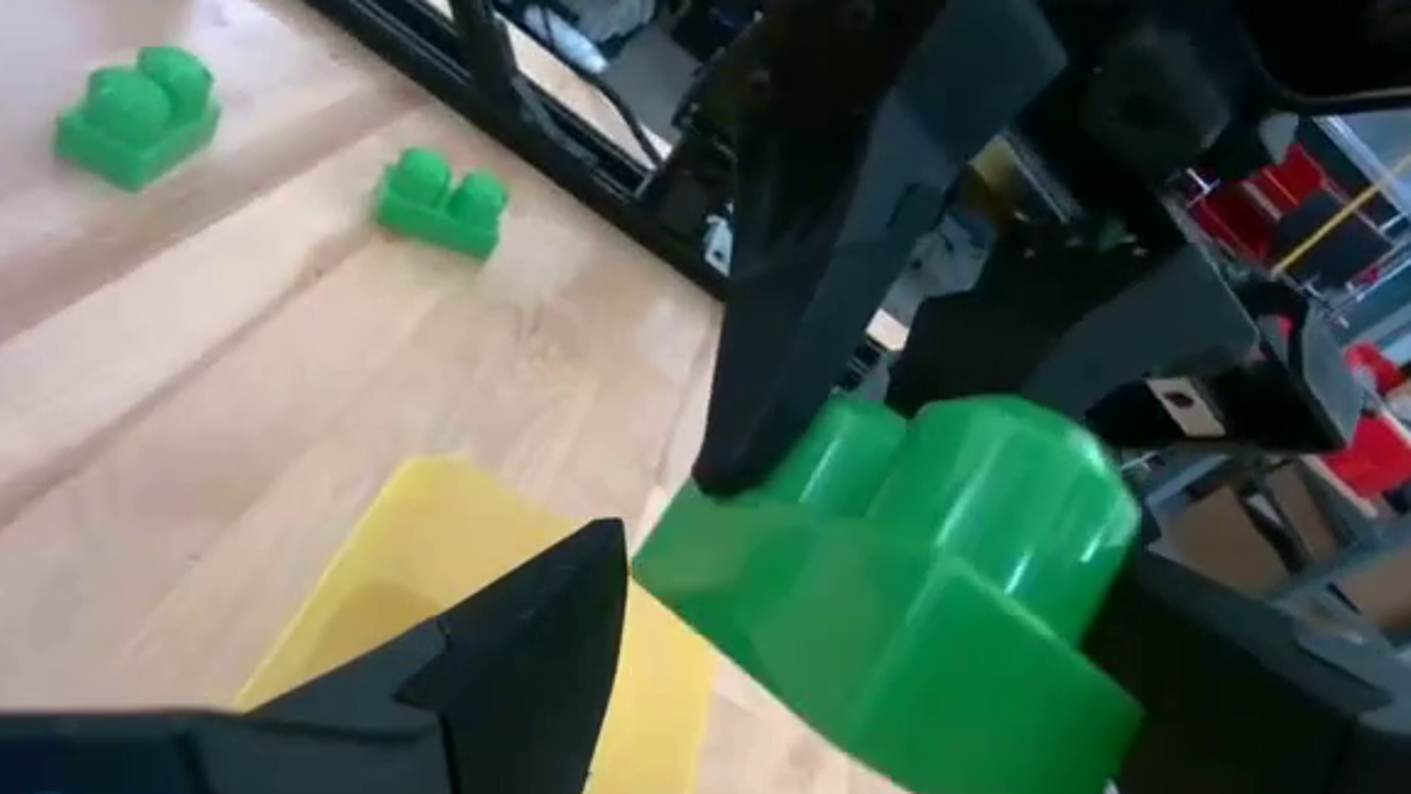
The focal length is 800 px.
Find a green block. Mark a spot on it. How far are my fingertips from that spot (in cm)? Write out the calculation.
Where the fingertips would meet: pixel (830, 549), depth: about 10.9 cm
Green block: pixel (143, 118), depth: about 31.8 cm
Forward = object depth - fingertip depth = 31.8 - 10.9 = 20.9 cm
Right of the fingertips: about -25.8 cm
Down from the fingertips: about -13.8 cm
Total distance = sqrt(forward^2 + right^2 + down^2) = sqrt(20.9^2 + (-25.8)^2 + (-13.8)^2) = 36.0 cm
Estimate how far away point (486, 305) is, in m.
0.422
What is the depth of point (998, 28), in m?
0.105
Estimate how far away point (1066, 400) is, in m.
0.134
